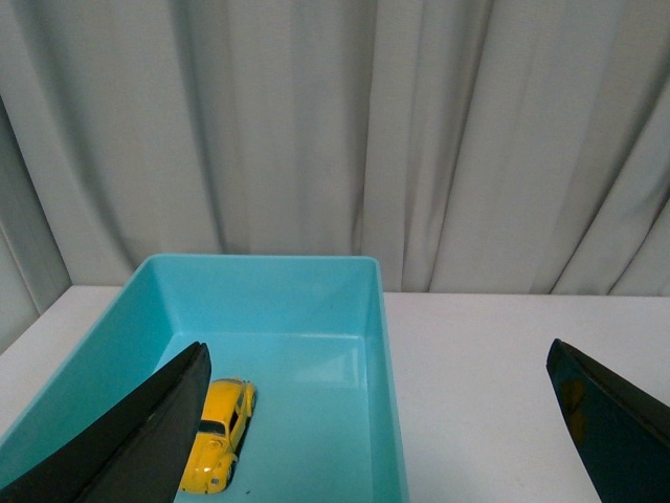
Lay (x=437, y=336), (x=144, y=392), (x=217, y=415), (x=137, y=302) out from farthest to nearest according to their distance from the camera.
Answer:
1. (x=437, y=336)
2. (x=137, y=302)
3. (x=217, y=415)
4. (x=144, y=392)

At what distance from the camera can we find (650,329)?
0.498 metres

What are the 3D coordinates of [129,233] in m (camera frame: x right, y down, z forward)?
(-0.256, -0.030, 0.519)

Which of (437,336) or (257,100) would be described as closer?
(257,100)

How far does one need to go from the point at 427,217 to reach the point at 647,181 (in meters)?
0.231

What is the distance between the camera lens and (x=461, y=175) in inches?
17.55

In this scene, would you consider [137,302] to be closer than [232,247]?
Yes

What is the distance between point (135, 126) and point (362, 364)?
340mm

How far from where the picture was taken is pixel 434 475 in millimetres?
340

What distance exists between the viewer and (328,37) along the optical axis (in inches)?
14.90

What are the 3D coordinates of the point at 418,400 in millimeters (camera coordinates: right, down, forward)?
(81, 139, 404)

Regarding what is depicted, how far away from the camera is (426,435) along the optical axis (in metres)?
0.372

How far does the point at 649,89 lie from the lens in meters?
0.408

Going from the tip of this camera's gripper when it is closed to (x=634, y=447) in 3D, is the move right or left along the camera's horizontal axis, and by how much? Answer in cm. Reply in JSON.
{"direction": "right", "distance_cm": 4.6}

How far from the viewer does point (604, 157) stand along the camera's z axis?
0.450 m

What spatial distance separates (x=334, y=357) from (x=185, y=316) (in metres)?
0.171

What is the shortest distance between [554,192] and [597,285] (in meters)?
0.179

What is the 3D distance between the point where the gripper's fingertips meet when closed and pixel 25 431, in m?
0.271

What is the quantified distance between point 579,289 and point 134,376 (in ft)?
1.772

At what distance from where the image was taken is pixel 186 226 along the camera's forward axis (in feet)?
1.593

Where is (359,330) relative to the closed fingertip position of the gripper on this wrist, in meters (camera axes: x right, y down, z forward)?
(0.019, 0.060, 0.365)

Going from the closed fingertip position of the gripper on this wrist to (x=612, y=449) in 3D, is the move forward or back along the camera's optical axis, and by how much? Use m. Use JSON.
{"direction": "back", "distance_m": 0.021}

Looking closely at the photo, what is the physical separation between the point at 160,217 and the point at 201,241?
5.3 centimetres

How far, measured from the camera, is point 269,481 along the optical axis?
32.6cm

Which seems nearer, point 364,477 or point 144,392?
point 144,392

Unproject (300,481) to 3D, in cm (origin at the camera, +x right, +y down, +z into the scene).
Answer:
(-2.7, 17.6, 32.7)

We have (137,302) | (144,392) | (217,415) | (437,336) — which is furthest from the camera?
(437,336)
